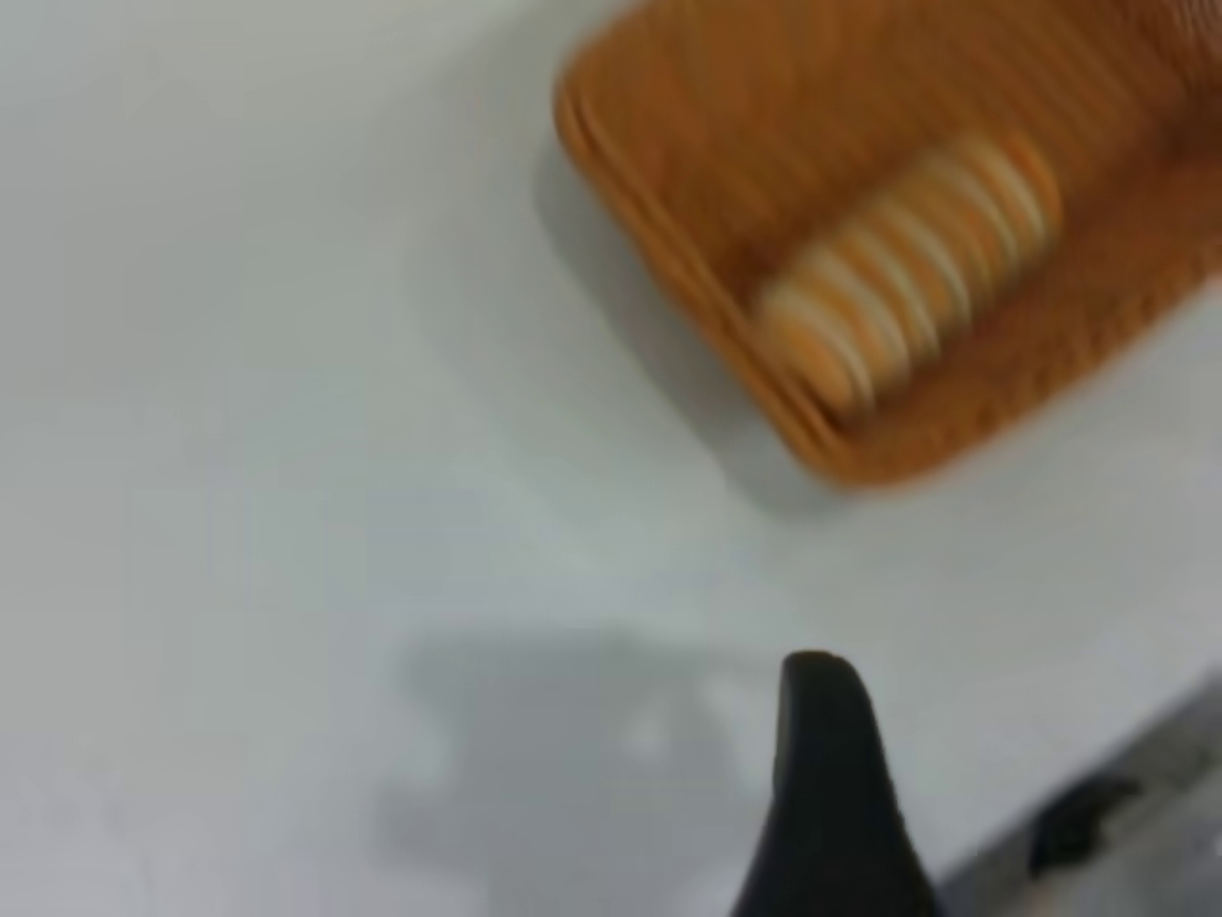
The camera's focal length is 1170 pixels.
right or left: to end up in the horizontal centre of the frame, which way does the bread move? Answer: Left
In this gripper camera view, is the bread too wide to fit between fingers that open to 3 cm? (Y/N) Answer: Y
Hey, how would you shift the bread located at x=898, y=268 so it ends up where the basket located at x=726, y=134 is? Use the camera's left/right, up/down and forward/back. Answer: Left 6.0 cm; up 6.6 cm; forward 5.4 cm
